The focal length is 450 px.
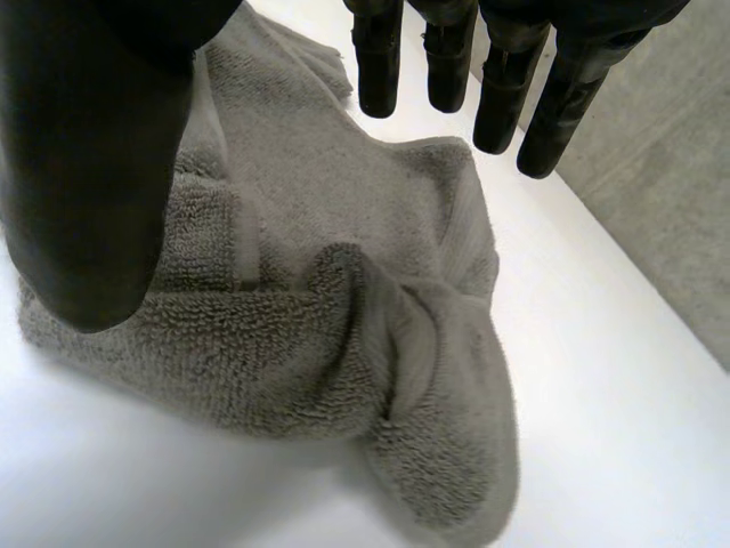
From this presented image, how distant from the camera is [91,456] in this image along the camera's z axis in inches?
6.56

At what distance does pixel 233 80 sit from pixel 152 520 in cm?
26.5

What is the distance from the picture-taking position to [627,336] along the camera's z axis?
45.8 cm

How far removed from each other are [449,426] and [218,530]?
0.320ft

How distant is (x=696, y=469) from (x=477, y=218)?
0.291 metres

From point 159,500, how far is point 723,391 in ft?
1.959

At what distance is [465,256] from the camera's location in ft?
0.947

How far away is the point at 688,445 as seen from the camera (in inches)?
15.26

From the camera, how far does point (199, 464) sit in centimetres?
18.2

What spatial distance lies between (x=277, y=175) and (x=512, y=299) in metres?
0.223

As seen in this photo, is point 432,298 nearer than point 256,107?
Yes

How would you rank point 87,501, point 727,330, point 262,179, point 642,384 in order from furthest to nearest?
1. point 727,330
2. point 642,384
3. point 262,179
4. point 87,501

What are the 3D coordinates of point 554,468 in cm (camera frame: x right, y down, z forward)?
(12.3, 12.6, 28.2)

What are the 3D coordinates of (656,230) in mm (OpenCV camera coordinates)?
(397, -54, 599)

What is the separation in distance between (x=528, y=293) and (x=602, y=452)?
5.52 inches

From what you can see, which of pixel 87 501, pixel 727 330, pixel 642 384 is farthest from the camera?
pixel 727 330

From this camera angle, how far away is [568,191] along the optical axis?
0.664 m

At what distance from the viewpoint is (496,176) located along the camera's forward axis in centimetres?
54.0

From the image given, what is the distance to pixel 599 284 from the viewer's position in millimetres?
501

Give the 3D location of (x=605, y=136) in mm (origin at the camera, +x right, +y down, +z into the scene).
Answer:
(352, -193, 643)

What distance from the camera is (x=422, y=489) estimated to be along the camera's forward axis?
0.159m

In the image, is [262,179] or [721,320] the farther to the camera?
[721,320]

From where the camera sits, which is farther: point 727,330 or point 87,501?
point 727,330
